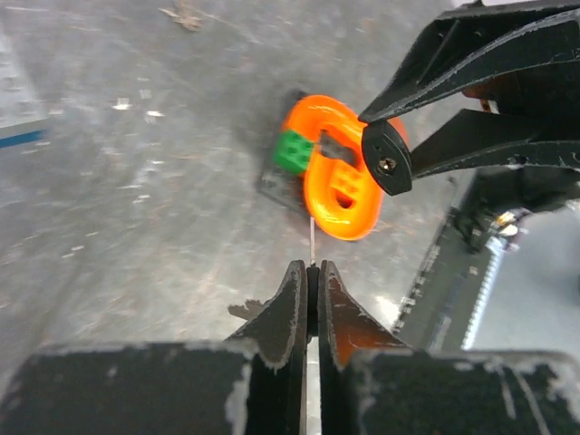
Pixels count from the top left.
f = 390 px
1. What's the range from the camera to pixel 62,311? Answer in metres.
About 0.276 metres
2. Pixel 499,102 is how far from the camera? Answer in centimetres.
About 23.6 centimetres
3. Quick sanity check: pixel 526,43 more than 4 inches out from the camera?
Yes
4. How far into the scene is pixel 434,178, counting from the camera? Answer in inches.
About 21.2 inches
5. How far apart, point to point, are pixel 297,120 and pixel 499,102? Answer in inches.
About 7.7 inches
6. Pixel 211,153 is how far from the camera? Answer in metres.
About 0.358 metres
